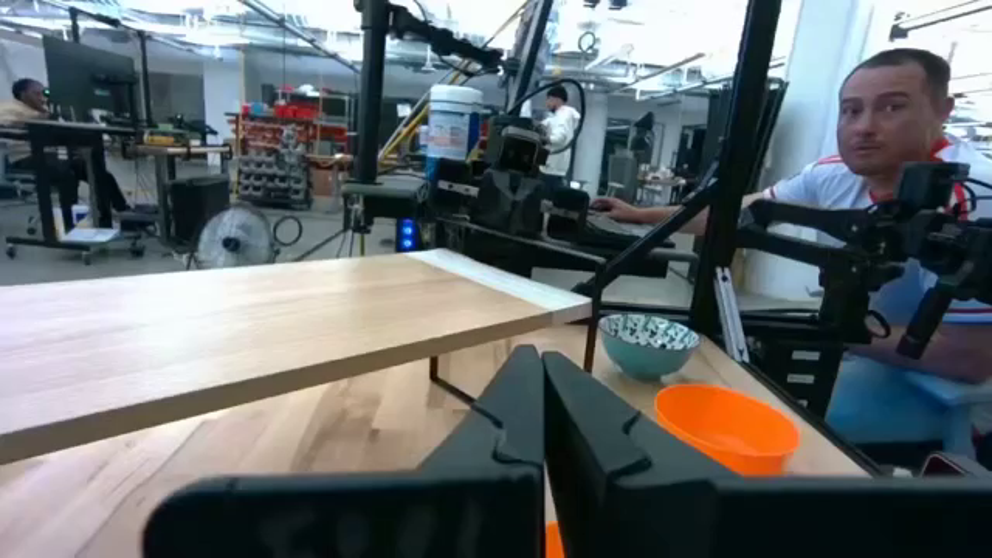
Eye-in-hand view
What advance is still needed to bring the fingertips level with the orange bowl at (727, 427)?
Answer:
0.289 m
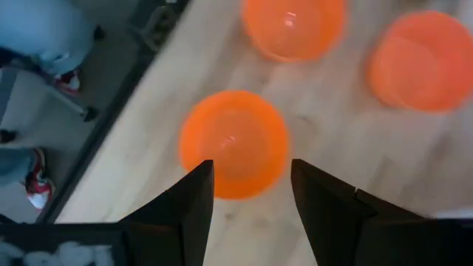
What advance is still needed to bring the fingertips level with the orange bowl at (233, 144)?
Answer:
0.182 m
